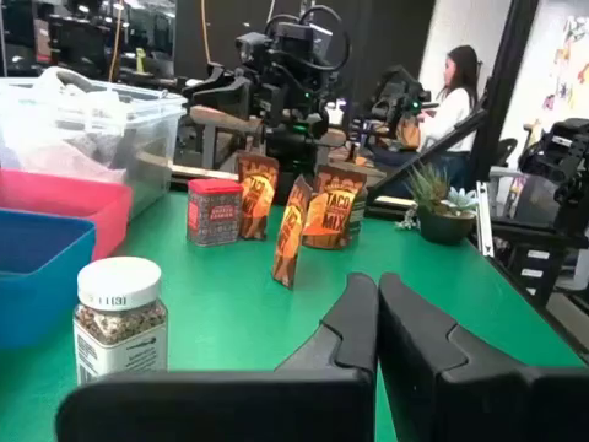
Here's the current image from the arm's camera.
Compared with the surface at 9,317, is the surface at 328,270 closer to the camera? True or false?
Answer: false
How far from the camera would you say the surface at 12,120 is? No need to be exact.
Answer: 22 inches
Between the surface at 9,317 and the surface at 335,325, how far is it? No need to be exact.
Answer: 15 inches
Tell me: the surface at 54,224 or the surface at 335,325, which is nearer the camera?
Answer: the surface at 335,325
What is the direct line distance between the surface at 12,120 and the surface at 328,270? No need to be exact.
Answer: 18 inches
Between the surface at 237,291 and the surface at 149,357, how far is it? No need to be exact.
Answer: 9 inches
